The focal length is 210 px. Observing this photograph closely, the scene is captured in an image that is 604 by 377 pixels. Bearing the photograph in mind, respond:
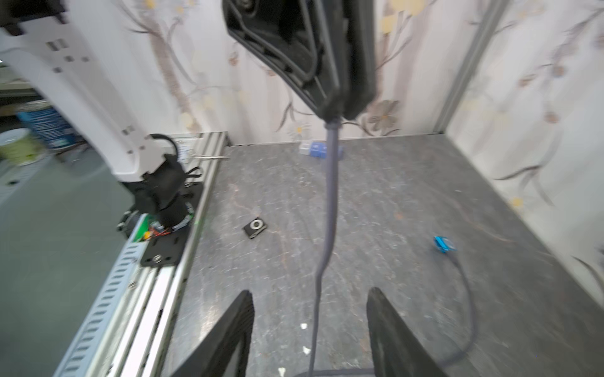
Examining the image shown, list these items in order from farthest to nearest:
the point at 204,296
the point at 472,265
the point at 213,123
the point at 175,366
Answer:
the point at 213,123, the point at 472,265, the point at 204,296, the point at 175,366

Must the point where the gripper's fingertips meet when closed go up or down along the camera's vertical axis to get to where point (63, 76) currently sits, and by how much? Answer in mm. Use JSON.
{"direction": "up", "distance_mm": 163}

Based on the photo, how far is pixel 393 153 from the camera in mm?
638

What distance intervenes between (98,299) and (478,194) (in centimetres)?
81.5

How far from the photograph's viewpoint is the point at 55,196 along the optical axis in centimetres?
52.5

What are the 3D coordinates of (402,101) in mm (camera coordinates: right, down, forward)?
(307, -245, 681)

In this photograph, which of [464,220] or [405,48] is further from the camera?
[405,48]

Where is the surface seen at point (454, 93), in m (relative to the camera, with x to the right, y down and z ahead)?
(0.458, -0.259, 0.658)

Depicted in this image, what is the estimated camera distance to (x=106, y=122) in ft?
0.925

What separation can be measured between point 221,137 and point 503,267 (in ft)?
2.501

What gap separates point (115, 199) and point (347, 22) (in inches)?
26.21

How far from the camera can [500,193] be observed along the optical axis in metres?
0.532

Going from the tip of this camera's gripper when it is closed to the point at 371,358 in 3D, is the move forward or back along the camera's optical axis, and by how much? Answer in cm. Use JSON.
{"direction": "back", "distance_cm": 2.5}

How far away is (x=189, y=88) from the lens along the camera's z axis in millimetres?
608

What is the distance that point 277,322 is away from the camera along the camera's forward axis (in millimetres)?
344

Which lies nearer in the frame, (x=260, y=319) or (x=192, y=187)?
(x=260, y=319)

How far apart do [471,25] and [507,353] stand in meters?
0.673

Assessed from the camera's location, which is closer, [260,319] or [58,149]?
[260,319]

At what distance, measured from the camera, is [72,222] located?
476mm

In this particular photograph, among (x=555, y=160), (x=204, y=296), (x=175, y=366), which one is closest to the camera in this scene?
(x=175, y=366)

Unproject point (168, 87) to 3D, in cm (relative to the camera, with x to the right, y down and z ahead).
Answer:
(-39.1, -25.3, 60.3)

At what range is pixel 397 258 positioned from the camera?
41.6 cm

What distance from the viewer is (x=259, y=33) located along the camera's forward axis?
96 mm

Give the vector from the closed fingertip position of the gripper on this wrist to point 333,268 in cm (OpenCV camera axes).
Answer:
(5.1, 10.0, 30.7)

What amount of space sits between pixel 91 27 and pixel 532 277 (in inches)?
41.81

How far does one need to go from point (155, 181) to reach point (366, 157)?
1.681 ft

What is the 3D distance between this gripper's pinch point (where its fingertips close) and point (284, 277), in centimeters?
31.9
